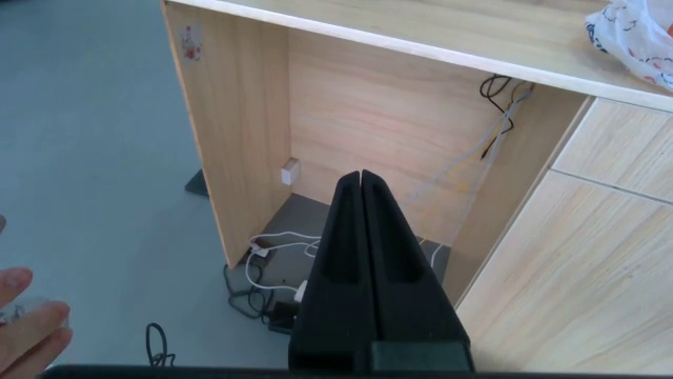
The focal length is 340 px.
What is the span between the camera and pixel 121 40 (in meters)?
2.48

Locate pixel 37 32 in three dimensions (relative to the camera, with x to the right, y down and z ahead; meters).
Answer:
(-2.191, -1.192, 2.544)

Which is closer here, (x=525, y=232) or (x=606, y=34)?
(x=606, y=34)

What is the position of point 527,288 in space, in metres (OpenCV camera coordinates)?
(0.404, 0.198, 0.781)

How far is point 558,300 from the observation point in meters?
0.77

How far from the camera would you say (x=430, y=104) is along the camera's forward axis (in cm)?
109.2

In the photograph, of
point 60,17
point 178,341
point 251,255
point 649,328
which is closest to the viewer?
point 649,328

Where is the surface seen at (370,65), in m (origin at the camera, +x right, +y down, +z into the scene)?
(0.088, -0.403, 1.082)

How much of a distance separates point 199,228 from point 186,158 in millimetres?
449

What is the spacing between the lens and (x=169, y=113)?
194.8cm

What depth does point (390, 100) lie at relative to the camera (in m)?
1.13

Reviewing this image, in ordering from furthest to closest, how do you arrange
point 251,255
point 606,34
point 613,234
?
1. point 251,255
2. point 613,234
3. point 606,34

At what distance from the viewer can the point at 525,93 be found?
93.7 cm

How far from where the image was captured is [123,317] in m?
1.20

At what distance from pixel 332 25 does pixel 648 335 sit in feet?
2.83

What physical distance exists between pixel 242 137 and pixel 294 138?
0.32 metres

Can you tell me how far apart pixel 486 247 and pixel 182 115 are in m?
1.74

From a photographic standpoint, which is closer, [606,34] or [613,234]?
[606,34]

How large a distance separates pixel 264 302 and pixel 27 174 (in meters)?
1.32

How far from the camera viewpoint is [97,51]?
7.830ft

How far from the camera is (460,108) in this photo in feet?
3.50

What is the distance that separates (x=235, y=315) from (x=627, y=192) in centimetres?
112.1

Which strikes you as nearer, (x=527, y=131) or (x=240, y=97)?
(x=527, y=131)
